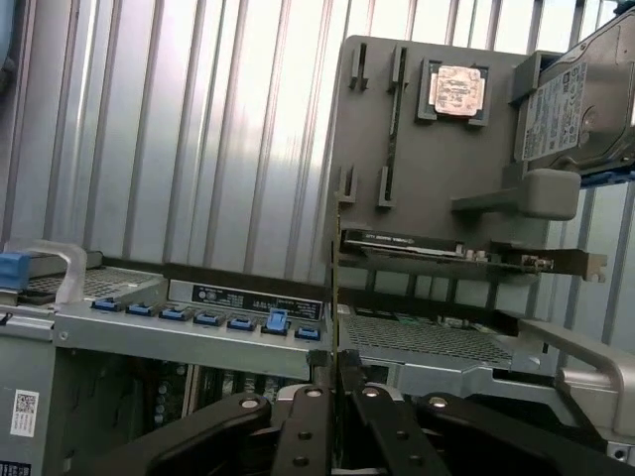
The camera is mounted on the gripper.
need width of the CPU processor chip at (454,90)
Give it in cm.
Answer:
I'd say 4.8 centimeters.
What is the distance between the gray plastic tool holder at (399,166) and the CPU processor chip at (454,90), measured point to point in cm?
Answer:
Looks like 8.2 centimeters.
